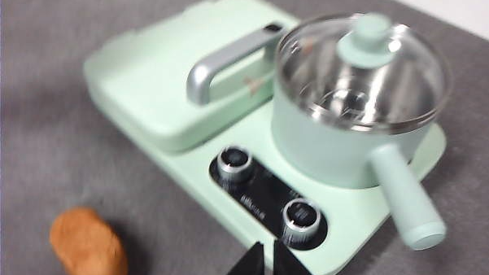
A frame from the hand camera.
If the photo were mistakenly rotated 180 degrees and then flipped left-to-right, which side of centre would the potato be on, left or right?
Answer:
Left.
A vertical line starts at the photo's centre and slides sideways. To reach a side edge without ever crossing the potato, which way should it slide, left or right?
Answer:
Right.
